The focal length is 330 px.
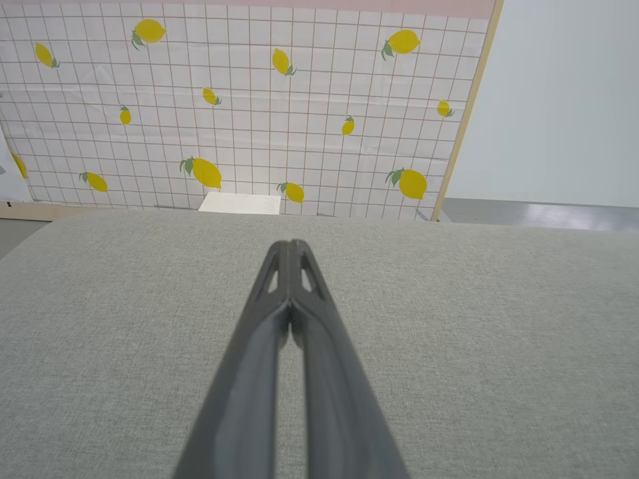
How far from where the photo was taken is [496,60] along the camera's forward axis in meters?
0.916

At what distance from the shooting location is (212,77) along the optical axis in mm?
732

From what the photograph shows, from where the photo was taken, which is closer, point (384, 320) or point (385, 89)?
point (384, 320)

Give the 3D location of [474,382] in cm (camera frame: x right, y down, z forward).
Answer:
(11.0, 10.2, 25.1)

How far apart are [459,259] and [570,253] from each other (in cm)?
14.9

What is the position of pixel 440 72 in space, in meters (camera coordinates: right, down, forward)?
(0.270, -0.378, 0.766)

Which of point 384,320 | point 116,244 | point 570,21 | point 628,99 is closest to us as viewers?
point 384,320

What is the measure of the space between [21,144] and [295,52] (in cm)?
77.7

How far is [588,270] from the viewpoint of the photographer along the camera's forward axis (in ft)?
1.286

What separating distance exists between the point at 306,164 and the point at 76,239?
614 mm

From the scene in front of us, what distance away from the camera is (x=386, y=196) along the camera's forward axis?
935 millimetres

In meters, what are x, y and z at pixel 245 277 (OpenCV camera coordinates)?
(-0.073, 0.036, 0.316)

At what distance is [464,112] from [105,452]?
900 mm

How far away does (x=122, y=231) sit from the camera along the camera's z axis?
36.8 centimetres

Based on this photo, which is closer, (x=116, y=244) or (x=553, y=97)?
(x=116, y=244)

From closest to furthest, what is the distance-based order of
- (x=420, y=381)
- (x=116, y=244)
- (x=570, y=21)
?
(x=420, y=381)
(x=116, y=244)
(x=570, y=21)

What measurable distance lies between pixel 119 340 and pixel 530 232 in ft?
1.590

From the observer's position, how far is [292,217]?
1.413 ft

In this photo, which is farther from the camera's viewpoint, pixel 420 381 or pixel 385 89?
pixel 385 89

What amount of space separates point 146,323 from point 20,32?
85.7 cm

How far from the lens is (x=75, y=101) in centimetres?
73.2

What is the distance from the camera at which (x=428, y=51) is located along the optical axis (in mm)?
740

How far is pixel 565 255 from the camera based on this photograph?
0.416m
